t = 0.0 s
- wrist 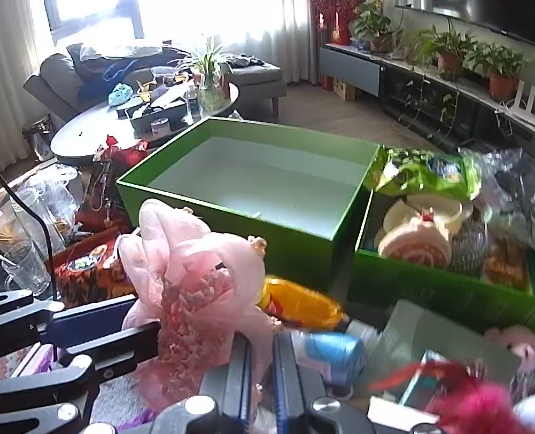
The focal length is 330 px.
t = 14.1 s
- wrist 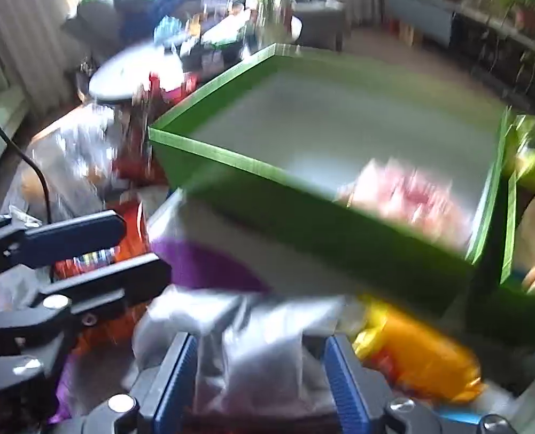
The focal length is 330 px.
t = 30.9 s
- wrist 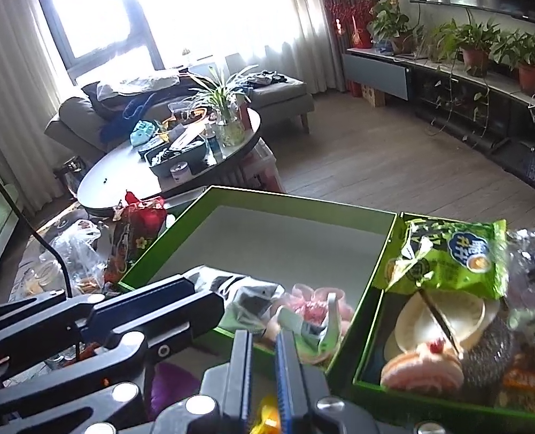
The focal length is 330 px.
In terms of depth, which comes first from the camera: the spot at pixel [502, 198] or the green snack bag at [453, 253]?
The green snack bag at [453, 253] is closer.
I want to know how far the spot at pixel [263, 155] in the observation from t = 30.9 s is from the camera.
Looks like 1.19 m.
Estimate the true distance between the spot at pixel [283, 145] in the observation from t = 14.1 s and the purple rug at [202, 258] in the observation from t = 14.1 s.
0.15 m
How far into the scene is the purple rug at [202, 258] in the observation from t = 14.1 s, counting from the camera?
The purple rug at [202, 258] in the observation from t = 14.1 s sits about 0.26 m away.
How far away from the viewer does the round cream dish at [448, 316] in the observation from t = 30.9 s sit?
Around 0.23 m.
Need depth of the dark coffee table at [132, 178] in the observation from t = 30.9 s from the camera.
1.07 m, roughly.
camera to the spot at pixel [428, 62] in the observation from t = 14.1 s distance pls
1.66 m or so.
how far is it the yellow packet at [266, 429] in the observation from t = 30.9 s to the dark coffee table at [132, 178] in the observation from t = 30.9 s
It comes to 1.03 m.
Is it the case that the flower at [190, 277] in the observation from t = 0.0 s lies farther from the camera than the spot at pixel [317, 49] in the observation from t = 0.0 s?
no
